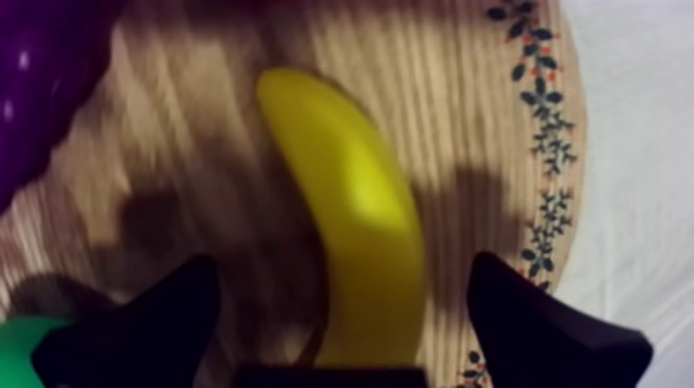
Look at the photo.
Is distance camera to point [448, 367] smaller than 10 cm? (Y/N)
Answer: N.
How much is the distance from point [517, 86] to point [208, 189]?
Answer: 11.2 cm.
Of the two, the round wooden board seen at [207, 124] and the grapes seen at [41, 83], which one is farther back?
Answer: The round wooden board.
The yellow banana seen at [361, 217] is how far from the camera?
Answer: 10.5 cm.
